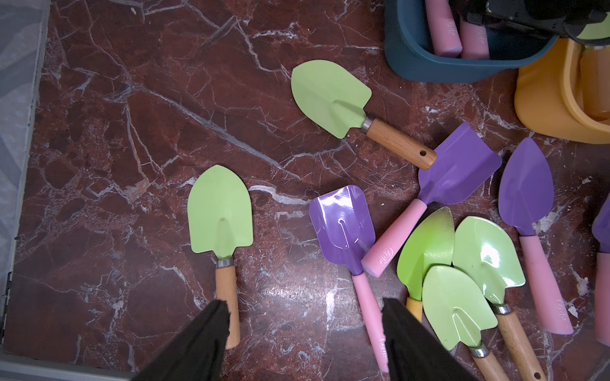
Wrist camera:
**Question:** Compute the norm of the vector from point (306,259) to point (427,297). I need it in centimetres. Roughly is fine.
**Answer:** About 16 cm

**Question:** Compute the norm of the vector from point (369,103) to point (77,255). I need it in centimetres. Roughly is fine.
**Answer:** About 40 cm

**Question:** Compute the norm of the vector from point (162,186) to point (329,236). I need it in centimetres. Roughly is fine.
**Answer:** About 21 cm

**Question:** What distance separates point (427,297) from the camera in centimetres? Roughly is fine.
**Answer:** About 27 cm

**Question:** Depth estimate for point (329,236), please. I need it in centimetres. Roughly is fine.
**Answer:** About 25 cm

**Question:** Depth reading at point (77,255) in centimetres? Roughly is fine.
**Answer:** About 26 cm

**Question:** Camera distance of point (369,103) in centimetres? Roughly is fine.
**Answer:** About 27 cm

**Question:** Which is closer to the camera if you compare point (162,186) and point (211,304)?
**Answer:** Point (211,304)

